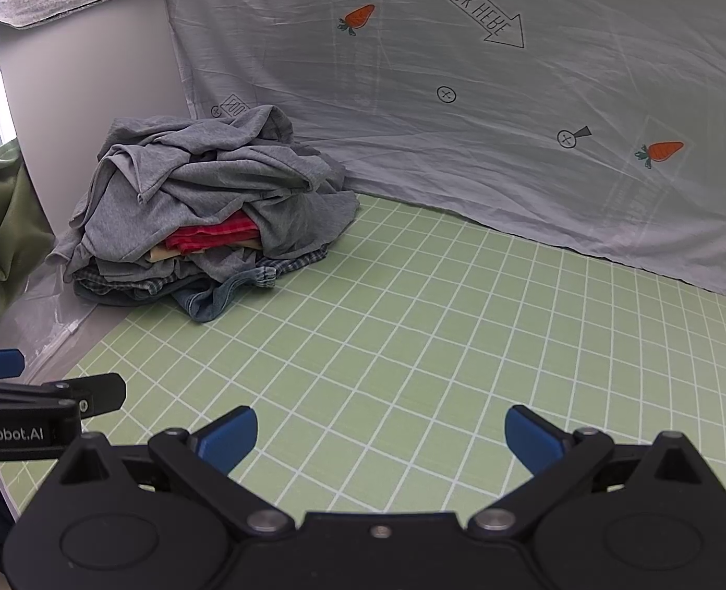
The mat at x=427, y=340 has a depth from the camera of 0.394 m.
Of pixel x=612, y=156 and pixel x=204, y=389, the lower depth value goes to pixel x=204, y=389.
The depth of pixel x=374, y=137 exceeds that of pixel x=518, y=258 by 0.146 m.
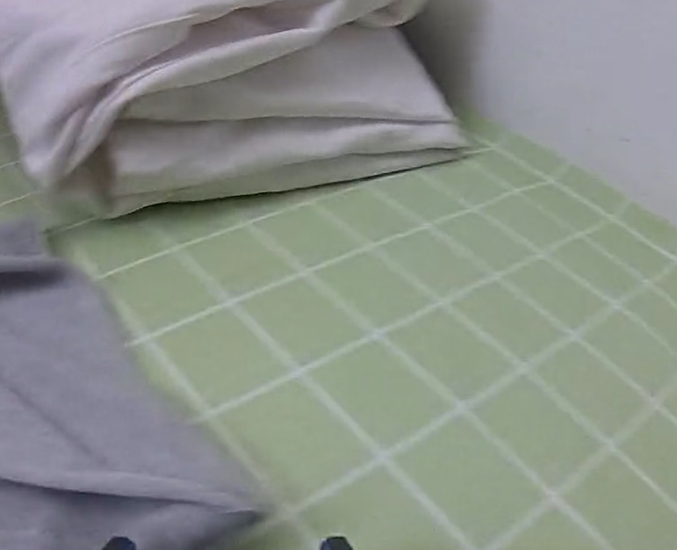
The folded white pillow at x=210, y=52 has a depth from the camera of 0.282 m.
Of pixel x=266, y=5 and pixel x=20, y=327, the lower depth value goes to pixel x=20, y=327.
The depth of pixel x=407, y=475 exceeds that of pixel x=122, y=502 by 0.040 m.
